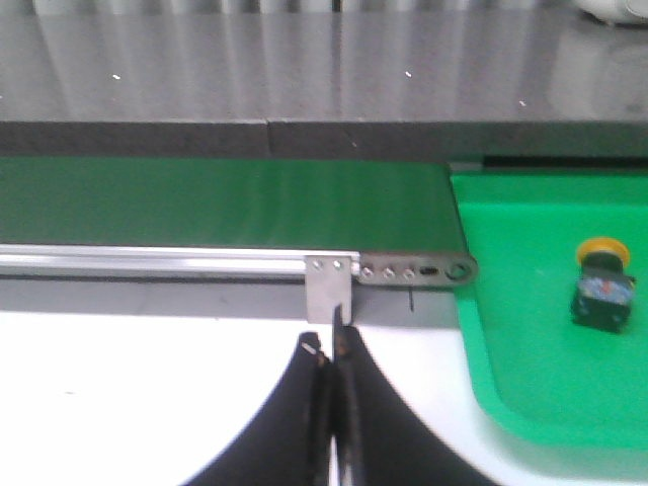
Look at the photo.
How big is the depth gap between the spot at 327,221 and the spot at 303,431 in inches? Just the number. 12.3
How big is the depth gap between the spot at 286,349 and the spot at 320,376 in inches? Just the number. 11.0
How big is the depth gap between the spot at 26,308 and the spot at 251,368 in inches? Just the number. 2.4
